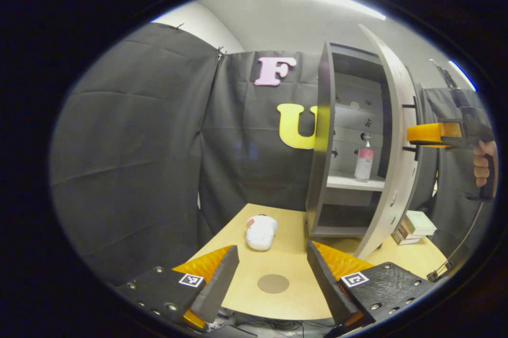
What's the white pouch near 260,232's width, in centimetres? 11.8 cm
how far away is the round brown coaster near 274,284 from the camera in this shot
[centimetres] Approximately 37.8 cm.
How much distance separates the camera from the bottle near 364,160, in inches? About 19.7 in.
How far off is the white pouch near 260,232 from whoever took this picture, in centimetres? About 56.3 cm from the camera.
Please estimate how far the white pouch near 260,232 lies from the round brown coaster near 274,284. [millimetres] I'd say 250 mm.
